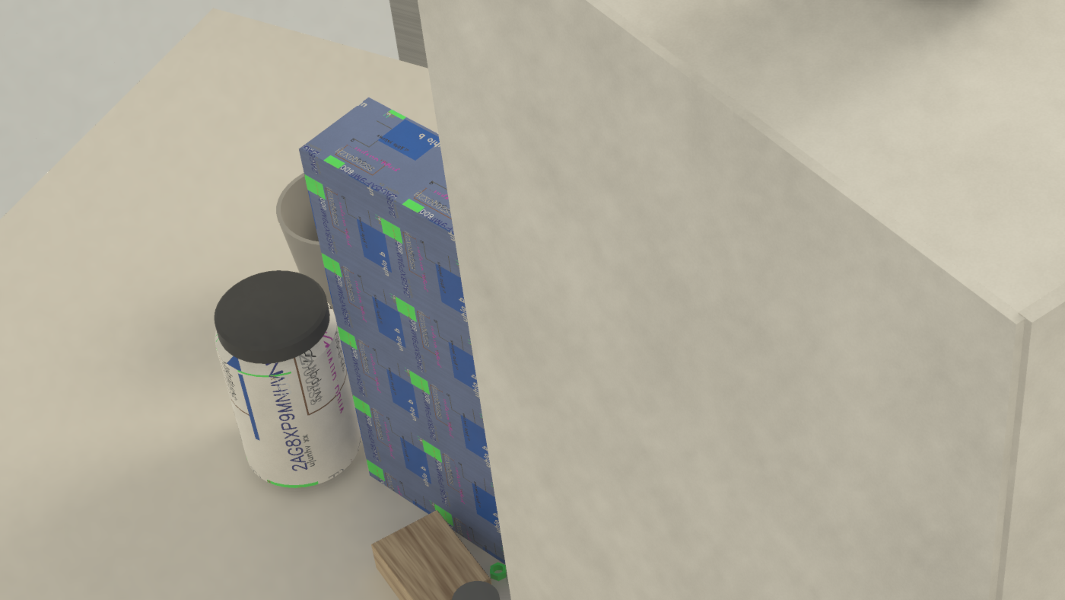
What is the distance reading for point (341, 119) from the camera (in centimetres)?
119.1

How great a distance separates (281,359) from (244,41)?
50.2cm

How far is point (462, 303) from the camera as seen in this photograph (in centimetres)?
115.2

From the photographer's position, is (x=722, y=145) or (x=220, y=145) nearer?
(x=722, y=145)

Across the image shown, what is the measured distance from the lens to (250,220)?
156.0cm

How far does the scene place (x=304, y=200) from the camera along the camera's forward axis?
4.725 feet

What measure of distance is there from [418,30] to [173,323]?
629mm

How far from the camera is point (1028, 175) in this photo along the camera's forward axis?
664 millimetres

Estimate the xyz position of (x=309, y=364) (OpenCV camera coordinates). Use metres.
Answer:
(-0.136, 0.039, 1.294)

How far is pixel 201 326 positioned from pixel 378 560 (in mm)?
269

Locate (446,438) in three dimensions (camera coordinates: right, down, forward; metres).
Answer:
(-0.051, 0.083, 1.263)

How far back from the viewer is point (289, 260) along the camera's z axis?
5.003 ft

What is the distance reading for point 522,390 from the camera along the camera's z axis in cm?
98.7

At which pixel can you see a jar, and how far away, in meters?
[287,378], 1.293 meters

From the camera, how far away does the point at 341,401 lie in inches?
52.68

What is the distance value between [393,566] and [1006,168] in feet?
2.271

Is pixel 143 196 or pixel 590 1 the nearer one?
pixel 590 1

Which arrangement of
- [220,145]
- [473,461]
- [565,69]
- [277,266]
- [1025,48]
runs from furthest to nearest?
[220,145] → [277,266] → [473,461] → [565,69] → [1025,48]
